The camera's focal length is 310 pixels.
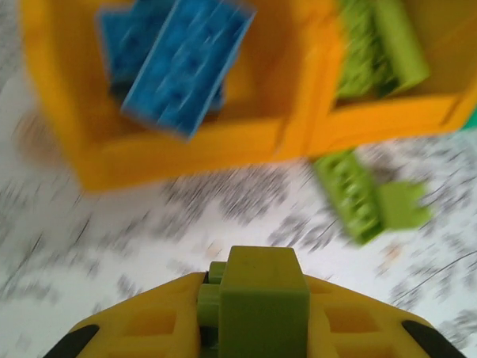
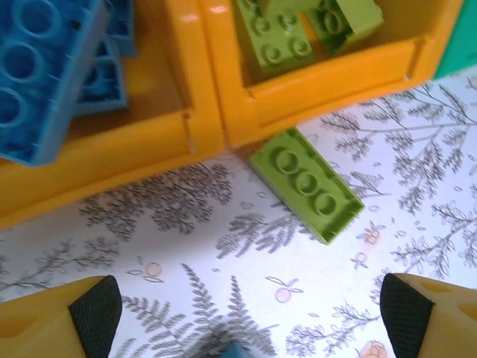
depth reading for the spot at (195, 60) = 4 inches
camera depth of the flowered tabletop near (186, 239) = 7 inches
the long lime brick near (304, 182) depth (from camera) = 7 inches
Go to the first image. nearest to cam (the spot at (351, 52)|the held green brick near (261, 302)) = the held green brick near (261, 302)
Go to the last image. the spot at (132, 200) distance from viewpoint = 7 inches
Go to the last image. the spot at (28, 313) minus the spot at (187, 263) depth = -4 inches
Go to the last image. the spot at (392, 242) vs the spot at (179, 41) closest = the spot at (179, 41)
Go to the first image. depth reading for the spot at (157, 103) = 5 inches
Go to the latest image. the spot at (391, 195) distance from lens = 7 inches
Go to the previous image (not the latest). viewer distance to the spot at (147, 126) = 7 inches
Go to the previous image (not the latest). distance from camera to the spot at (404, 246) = 9 inches
